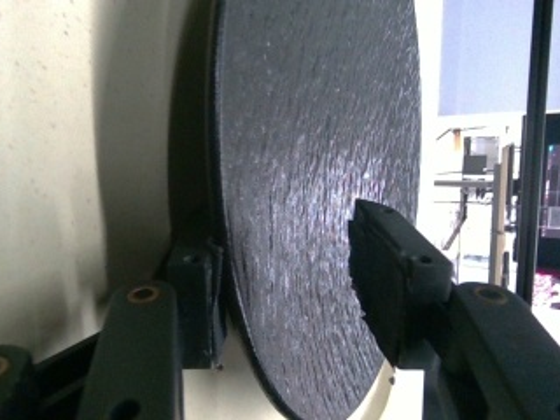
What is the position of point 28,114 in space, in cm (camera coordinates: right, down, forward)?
(-4.7, -1.8, 6.8)

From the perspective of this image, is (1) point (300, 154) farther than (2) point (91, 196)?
Yes

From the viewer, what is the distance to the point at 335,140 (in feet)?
0.558

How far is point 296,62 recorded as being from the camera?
0.131 meters

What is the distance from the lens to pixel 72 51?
0.243 ft

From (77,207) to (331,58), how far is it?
127 millimetres

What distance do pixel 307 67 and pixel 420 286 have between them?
9.8 centimetres

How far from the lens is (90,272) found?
81 mm

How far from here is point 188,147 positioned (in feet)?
0.307

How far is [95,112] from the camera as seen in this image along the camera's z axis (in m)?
0.080

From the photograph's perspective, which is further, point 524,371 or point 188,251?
point 188,251

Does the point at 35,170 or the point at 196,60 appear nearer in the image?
the point at 35,170

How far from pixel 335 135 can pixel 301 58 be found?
0.043m

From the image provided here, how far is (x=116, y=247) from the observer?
87 mm

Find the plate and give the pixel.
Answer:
(308, 175)

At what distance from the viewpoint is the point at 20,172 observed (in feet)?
0.220

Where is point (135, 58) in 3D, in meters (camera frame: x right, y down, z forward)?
(-0.035, -0.036, 0.089)

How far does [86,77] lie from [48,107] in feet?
0.036
